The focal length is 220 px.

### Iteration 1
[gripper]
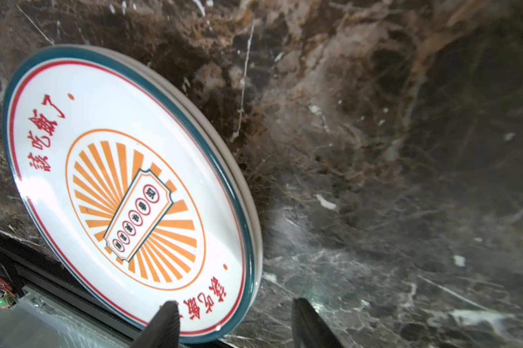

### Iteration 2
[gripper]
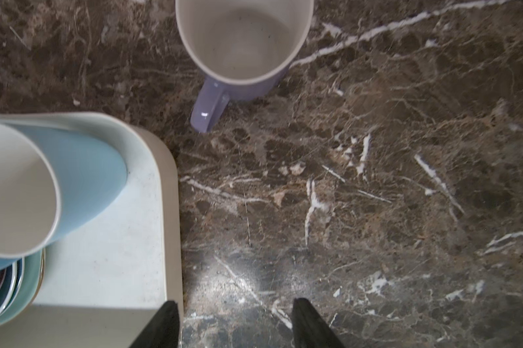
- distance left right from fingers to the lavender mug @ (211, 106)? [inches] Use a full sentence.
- I need to move sideways to line up with the lavender mug @ (211, 106), and the move is 0.6 inches left.
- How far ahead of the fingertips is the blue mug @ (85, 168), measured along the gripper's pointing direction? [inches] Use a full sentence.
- The along-axis distance from the fingertips to the blue mug @ (85, 168) works out to 3.5 inches.
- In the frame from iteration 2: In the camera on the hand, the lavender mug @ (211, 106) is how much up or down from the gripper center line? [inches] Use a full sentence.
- The up/down offset of the lavender mug @ (211, 106) from the tool axis, in the tool frame, is 2.5 inches up.
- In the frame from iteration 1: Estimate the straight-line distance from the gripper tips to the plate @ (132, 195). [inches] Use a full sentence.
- The distance separating the plate @ (132, 195) from the fingertips is 3.5 inches.
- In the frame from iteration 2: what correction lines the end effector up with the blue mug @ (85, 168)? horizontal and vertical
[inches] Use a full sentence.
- The gripper is lined up with the blue mug @ (85, 168) once it moves 4.3 inches left and 1.0 inches up.
